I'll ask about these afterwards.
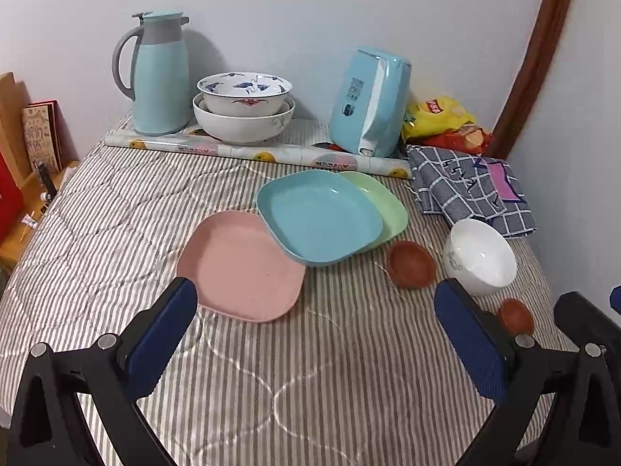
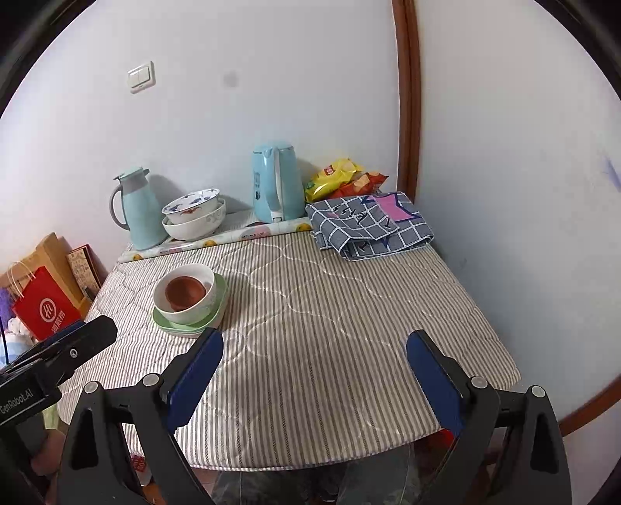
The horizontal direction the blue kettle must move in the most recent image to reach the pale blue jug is left.
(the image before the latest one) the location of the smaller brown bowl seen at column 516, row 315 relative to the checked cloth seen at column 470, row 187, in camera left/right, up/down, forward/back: 2 millimetres right, 192 millimetres down and 169 millimetres back
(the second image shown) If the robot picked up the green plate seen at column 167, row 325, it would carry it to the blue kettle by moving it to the right in the frame.
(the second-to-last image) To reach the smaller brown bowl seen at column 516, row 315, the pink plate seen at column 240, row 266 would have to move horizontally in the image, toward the right.
